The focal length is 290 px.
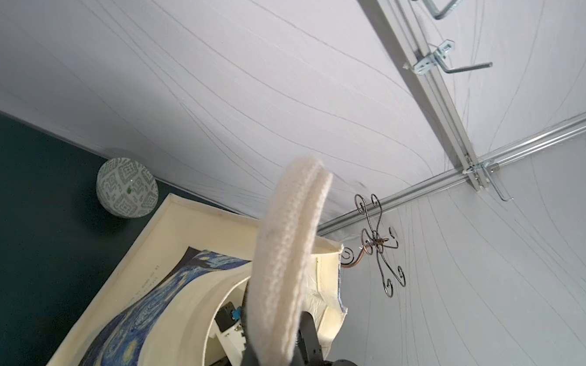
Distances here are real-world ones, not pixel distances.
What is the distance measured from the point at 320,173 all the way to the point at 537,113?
83.3 centimetres

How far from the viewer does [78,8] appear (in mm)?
383

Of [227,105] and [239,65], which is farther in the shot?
[227,105]

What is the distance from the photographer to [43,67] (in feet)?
1.430

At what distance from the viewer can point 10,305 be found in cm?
37.4

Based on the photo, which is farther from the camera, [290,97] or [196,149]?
[196,149]

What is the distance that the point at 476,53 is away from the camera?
53.7 centimetres

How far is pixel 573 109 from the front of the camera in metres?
0.714

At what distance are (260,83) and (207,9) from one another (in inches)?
5.71

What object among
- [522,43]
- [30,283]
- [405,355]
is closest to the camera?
[30,283]

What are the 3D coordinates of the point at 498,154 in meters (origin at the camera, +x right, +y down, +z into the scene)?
(0.519, -0.066, 0.802)

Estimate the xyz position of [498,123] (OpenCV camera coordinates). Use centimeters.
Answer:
(45.9, -12.3, 71.5)

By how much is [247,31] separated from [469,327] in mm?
797

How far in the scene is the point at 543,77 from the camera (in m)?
0.613

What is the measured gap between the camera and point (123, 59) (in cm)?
45.1

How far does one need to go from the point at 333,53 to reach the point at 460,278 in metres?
0.637

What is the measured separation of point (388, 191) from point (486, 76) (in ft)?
1.344

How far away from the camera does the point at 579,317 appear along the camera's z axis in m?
0.641

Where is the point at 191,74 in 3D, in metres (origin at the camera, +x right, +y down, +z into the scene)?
(-0.174, -0.169, 0.492)

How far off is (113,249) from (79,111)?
9.61 inches

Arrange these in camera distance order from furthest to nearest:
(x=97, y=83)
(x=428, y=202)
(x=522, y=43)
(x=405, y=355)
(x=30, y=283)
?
(x=428, y=202), (x=405, y=355), (x=522, y=43), (x=97, y=83), (x=30, y=283)

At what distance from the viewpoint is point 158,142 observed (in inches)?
23.93

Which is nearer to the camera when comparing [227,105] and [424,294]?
[227,105]
